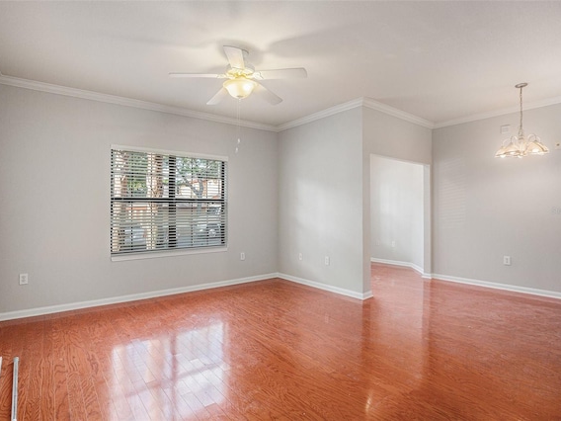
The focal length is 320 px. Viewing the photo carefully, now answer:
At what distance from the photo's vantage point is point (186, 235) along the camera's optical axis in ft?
15.9

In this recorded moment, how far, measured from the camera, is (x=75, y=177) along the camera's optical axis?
3.88 m

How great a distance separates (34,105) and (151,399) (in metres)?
3.54

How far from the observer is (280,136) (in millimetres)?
5850

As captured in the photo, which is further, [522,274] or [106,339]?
[522,274]

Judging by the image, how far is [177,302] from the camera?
4216 mm

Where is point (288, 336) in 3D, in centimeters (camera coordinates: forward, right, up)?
(315, 8, -124)

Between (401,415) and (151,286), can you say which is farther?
(151,286)

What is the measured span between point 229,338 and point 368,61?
308cm

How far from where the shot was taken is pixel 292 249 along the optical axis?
18.3 ft

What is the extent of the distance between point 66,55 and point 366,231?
4004 millimetres

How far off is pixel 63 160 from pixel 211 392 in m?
3.29

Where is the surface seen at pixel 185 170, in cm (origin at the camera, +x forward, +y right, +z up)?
(481, -145, 61)

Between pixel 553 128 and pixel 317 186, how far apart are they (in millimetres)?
3318

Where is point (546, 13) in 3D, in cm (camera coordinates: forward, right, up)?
(250, 202, 150)

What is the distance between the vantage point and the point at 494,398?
2.14m

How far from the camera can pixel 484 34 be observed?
109 inches

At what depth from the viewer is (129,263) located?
14.0 ft

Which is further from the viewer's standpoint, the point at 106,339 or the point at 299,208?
the point at 299,208

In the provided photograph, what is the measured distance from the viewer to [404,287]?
5194mm

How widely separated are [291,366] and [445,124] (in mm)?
4875

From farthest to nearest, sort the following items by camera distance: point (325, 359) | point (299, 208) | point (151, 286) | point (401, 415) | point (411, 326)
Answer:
point (299, 208)
point (151, 286)
point (411, 326)
point (325, 359)
point (401, 415)

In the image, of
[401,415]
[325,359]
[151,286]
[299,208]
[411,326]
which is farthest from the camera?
[299,208]
